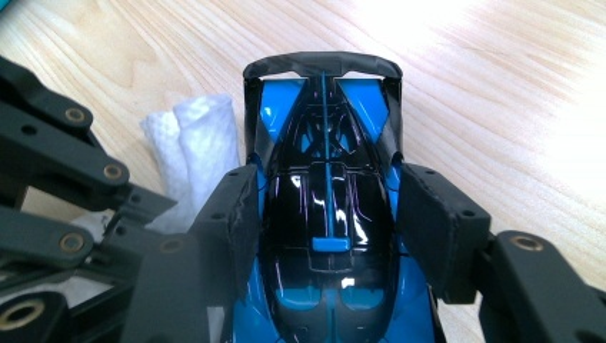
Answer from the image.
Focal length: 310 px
Question: What's the depth of point 576,246 in this frame (m)? Just the number.
Answer: 0.125

Question: What distance is point 122,100 from the camera at (m)? Just the number.
Answer: 0.171

Question: Identify the one closer to the camera: point 335,280 or point 197,70.
Answer: point 335,280

